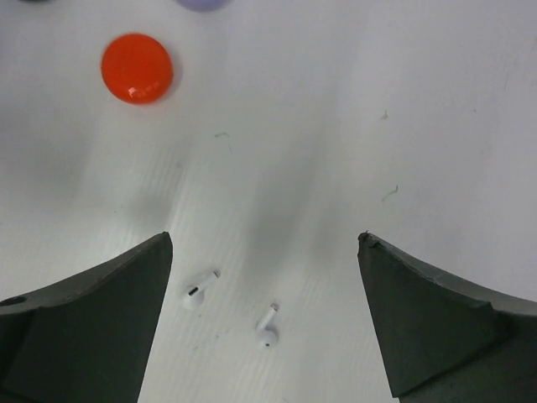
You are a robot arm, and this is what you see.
Prompt: To line up the gripper with the white earbud near (195,294), which way, left or right, should the gripper be moved in the camera's view?
Response: Left

Prompt: If y counts upward from the bottom of the image, does min(y of the red disc near (137,67), y of the white earbud near (195,294)) equal the y of the red disc near (137,67)?
Response: No

Prompt: Seen from the wrist camera, if the red disc near (137,67) were carried over to a box held by the gripper, which way would the red disc near (137,67) move, right or left?
Response: Right

